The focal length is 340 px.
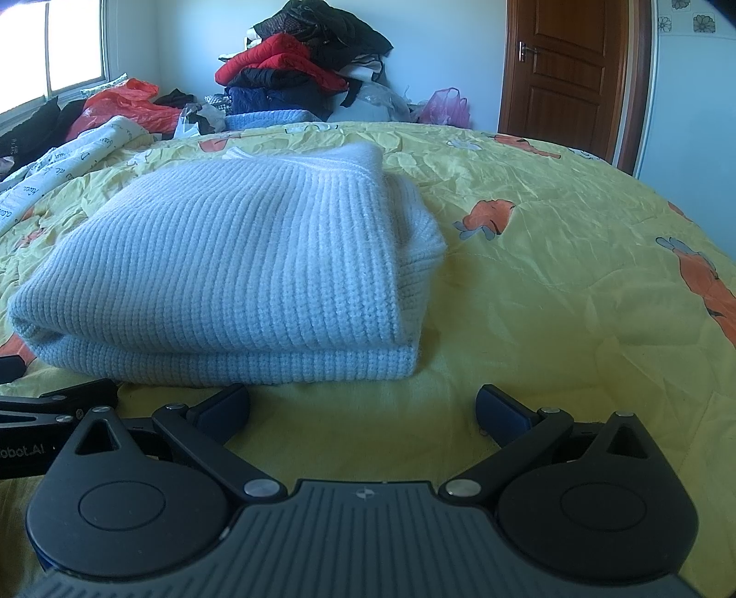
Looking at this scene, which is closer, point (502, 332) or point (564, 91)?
point (502, 332)

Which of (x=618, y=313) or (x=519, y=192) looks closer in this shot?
(x=618, y=313)

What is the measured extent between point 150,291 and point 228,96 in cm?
180.2

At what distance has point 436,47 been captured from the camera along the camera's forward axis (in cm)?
169.9

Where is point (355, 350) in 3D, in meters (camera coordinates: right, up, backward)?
(-0.002, -0.018, -0.133)

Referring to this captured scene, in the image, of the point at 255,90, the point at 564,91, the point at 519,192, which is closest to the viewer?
the point at 519,192

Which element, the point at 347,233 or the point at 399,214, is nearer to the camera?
the point at 347,233

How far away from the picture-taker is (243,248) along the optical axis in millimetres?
133

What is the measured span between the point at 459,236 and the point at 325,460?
0.630ft

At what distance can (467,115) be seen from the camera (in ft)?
5.889

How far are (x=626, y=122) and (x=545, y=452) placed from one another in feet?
4.826

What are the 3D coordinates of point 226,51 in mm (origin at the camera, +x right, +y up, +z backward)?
(-995, 1876, -1864)

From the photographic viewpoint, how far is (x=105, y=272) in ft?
0.421

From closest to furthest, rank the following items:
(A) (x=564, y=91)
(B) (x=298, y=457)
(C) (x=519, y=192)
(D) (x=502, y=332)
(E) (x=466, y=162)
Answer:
(B) (x=298, y=457), (D) (x=502, y=332), (C) (x=519, y=192), (E) (x=466, y=162), (A) (x=564, y=91)

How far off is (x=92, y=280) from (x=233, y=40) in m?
2.671

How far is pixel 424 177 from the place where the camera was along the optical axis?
1.193ft

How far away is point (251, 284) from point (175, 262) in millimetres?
40

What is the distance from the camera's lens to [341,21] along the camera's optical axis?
4.815ft

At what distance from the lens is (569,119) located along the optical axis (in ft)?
5.737

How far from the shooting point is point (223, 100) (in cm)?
141.1

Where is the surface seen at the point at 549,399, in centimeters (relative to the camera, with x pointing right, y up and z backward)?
(8.6, -4.4, -13.5)

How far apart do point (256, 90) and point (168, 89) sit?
1.500 metres

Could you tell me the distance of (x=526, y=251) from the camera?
0.765ft
